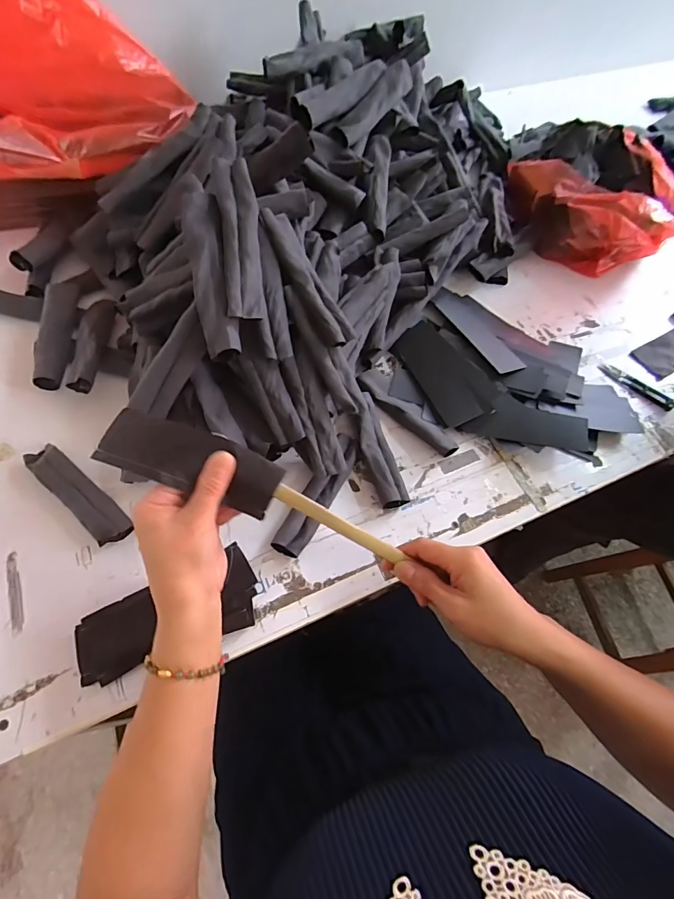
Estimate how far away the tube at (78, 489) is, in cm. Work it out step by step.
Edges: (39, 451), (122, 539)
Actual size ~ 12.7 cm
Apparent size = sqrt((122 - 39)**2 + (539 - 451)**2) = 121 px
Focal length ~ 420 px
Distance = focal length * actual size / apparent size = 420 * 12.7 / 121 = 44.1 cm
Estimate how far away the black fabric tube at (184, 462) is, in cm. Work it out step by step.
Edges: (107, 428), (273, 497)
Actual size ~ 14.8 cm
Apparent size = sqrt((273 - 107)**2 + (497 - 428)**2) = 180 px
Distance = focal length * actual size / apparent size = 420 * 14.8 / 180 = 34.5 cm
